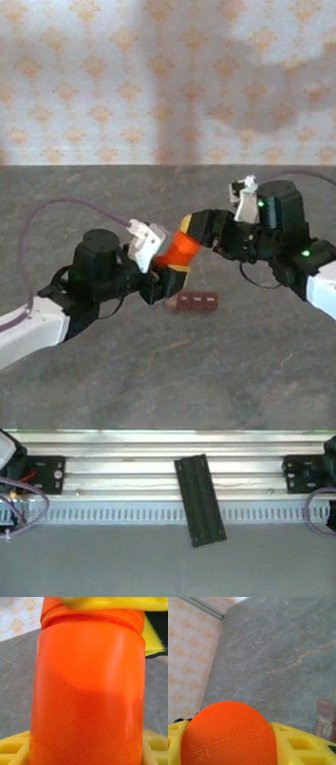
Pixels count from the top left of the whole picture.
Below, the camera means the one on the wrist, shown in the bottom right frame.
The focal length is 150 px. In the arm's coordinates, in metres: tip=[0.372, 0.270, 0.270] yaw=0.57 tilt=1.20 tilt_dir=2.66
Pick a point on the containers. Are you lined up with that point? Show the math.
Containers: at (326, 717)
Spot straight below the gripper: (231, 729)
Offset right in the image ≈ -0.023 m, ignoring height (the point only appears right of the landing spot because of the viewpoint)
Offset up in the image ≈ 0.040 m
Image right, in the arm's axes = (cos(yaw), sin(yaw)) = (cos(0.57), sin(0.57)) = (0.842, 0.540)
Image up, in the arm's axes = (-sin(yaw), cos(yaw)) = (-0.540, 0.842)
Move = offset right × image right + offset up × image up = -0.023 × (0.842, 0.540) + 0.040 × (-0.540, 0.842) = (-0.041, 0.021) m
Target = tip + move = (0.372, 0.270) + (-0.041, 0.021) = (0.331, 0.291) m
Length of the move = √((-0.041)² + 0.021²) = 0.046 m
Lined up (within 0.02 m)? 0.046 ≥ 0.02, so no
